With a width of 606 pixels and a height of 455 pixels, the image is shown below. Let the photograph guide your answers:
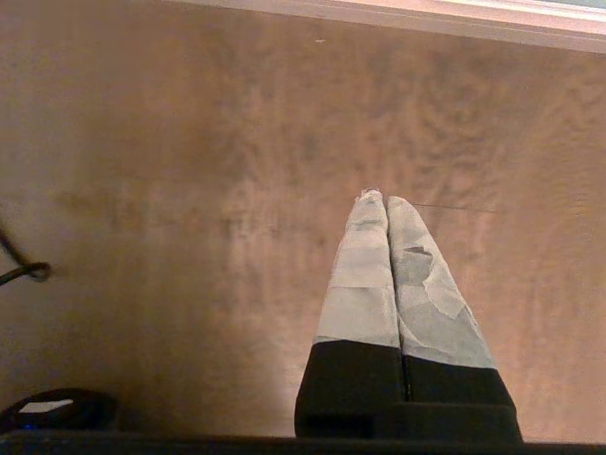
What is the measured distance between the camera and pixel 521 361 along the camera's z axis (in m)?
0.552

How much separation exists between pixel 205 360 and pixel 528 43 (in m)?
0.608

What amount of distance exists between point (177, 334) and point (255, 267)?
14.7cm

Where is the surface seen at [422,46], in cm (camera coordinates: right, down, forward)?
(15.4, -23.2, 50.7)

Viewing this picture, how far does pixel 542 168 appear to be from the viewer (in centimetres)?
51.6

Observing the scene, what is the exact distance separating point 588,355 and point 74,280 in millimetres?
734

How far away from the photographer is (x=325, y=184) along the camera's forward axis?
0.541m

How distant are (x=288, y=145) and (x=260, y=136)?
0.038m

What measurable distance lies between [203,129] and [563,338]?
57.9cm

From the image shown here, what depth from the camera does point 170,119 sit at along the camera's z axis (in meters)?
0.544

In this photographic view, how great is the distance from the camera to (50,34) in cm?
54.0

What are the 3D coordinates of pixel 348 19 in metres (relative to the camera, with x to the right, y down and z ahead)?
(0.057, -0.260, 0.503)

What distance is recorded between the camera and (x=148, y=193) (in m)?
0.560

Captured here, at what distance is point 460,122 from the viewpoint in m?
0.516

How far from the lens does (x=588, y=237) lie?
523mm

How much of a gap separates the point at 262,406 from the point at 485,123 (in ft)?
1.641

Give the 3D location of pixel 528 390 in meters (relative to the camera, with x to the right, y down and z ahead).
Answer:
(0.329, 0.240, 0.557)

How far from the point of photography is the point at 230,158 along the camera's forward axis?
21.48 inches
